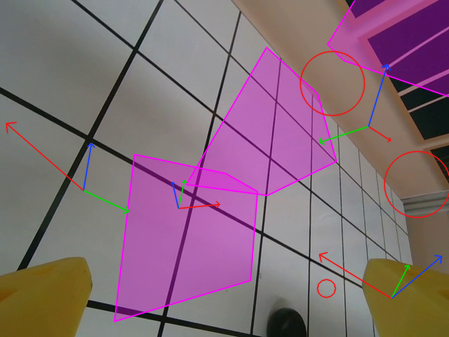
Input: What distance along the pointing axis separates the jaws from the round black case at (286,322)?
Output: 106 millimeters.
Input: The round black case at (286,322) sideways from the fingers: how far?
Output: Right: 60 millimeters.
